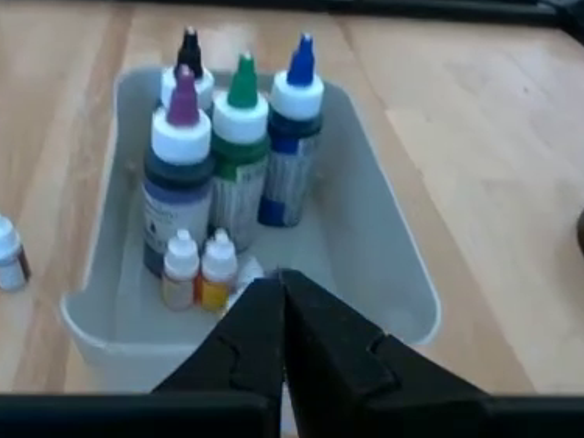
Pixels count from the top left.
How far back from the lens is pixel (304,208), in cm? Roughly is fine. Reply in plain English.
Answer: The depth is 32 cm.
Distance between pixel (251,98) and pixel (404,306) please
Answer in cm. Roughly is fine. Reply in plain English.
Answer: About 11 cm.
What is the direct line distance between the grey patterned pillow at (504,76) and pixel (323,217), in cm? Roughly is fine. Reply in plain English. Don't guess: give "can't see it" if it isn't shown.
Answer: can't see it
So is the tray at (351,256) further from the camera than 10 cm, would you say? Write 1 for yes and 0 for no. Don't guess: give "can't see it" if it isn't shown.
Answer: 1
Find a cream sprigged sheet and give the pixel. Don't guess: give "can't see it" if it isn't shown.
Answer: can't see it
